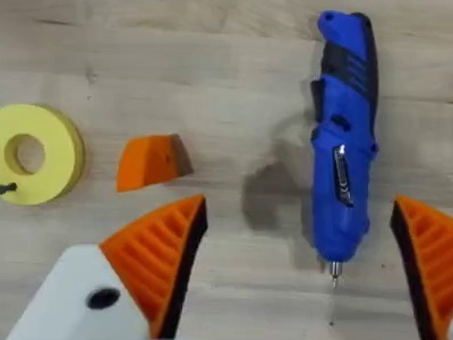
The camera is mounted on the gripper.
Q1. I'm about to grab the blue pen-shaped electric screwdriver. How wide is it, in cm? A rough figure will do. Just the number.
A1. 5

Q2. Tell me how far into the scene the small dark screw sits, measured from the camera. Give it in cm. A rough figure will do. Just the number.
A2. 35

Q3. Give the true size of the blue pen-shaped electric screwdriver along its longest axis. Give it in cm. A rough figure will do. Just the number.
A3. 20

